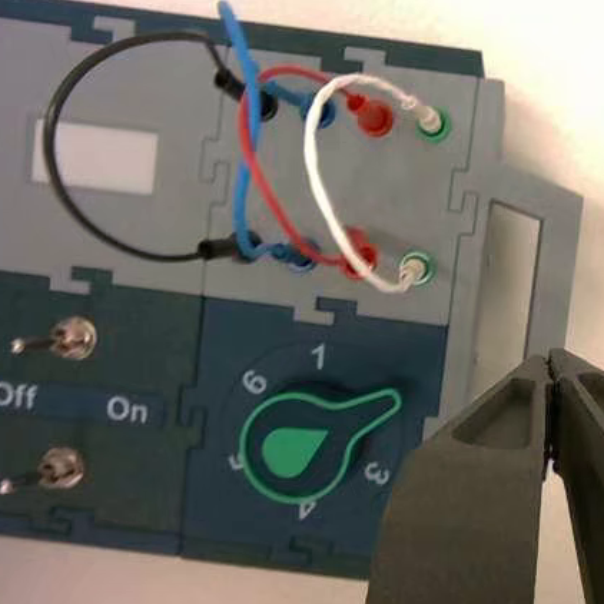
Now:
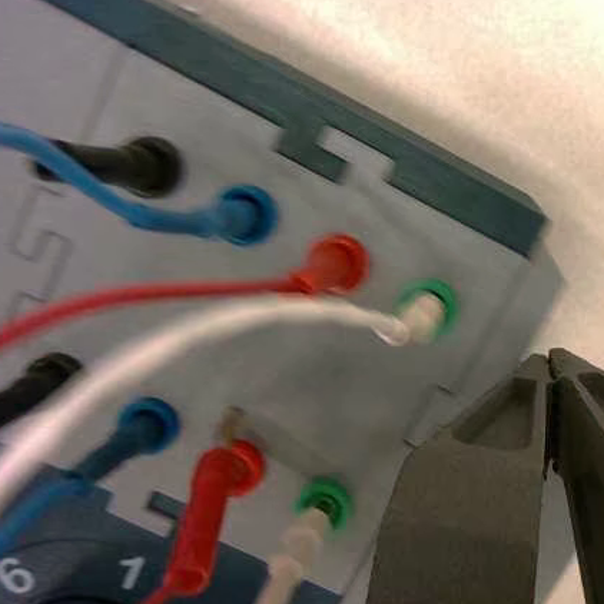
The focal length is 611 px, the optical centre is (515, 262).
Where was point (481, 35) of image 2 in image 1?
[503, 65]
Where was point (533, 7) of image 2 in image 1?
[534, 43]
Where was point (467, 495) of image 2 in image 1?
on the gripper
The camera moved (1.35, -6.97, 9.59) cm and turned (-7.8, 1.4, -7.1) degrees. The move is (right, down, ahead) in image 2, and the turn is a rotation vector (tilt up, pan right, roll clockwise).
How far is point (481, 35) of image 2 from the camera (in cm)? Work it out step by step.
Same point in image 1: (503, 65)
Lens distortion: small
Without the rotation = (503, 65) rotated by (7.8, -1.4, 7.1) degrees = (518, -32)
Shift in y = -32 - 35 = -67 px
Pixels from centre = -32 - 262 = -294 px
Depth = (focal length * move down - pixels from centre * move ahead) / shift = (611 * (-6.97) - (-294) * 9.59) / (-67) = (-4258.67 - (-2819.46)) / (-67) = -1439.21 / (-67) = 21.5 cm
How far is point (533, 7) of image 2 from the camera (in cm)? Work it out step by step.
Same point in image 1: (534, 43)
Lens distortion: small
Without the rotation = (534, 43) rotated by (7.8, -1.4, 7.1) degrees = (554, -52)
Shift in y = -52 - 7 = -59 px
Pixels from centre = -52 - 262 = -314 px
Depth = (focal length * move down - pixels from centre * move ahead) / shift = (611 * (-6.97) - (-314) * 9.59) / (-59) = (-4258.67 - (-3011.26)) / (-59) = -1247.41 / (-59) = 21.1 cm
